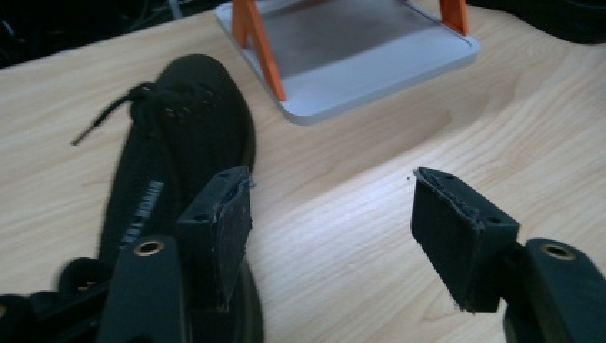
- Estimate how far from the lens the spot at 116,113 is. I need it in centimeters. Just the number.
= 36.5
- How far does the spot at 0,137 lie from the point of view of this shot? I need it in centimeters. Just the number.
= 27.9
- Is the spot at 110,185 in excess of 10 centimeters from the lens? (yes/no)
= Yes.
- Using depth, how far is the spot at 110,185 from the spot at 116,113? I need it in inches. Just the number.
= 4.9
